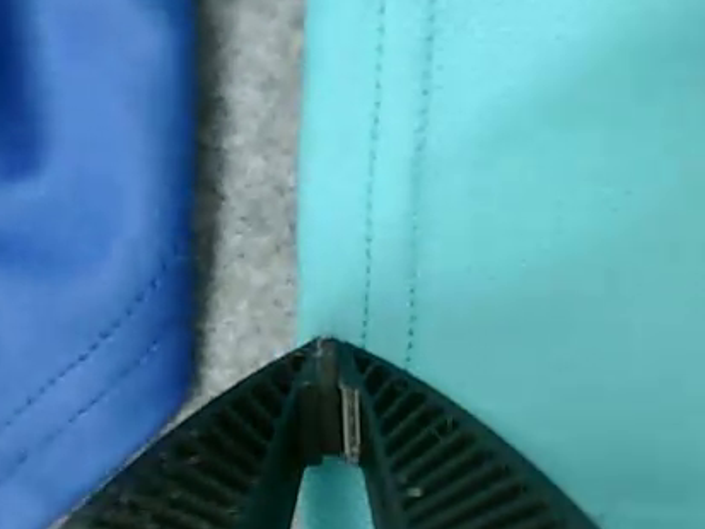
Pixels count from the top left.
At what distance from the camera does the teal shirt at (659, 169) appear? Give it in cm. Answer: approx. 11.2 centimetres
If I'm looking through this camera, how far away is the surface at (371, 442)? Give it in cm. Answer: approx. 10.2 centimetres
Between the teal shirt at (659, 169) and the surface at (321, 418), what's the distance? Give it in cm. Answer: approx. 6.1 centimetres
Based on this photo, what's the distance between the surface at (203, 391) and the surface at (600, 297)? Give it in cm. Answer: approx. 6.3 centimetres
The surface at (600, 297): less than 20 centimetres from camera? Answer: yes
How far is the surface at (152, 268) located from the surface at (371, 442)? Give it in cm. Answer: approx. 3.9 centimetres
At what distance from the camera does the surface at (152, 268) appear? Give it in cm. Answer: approx. 11.1 centimetres
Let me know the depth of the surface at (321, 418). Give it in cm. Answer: approx. 11.5 centimetres
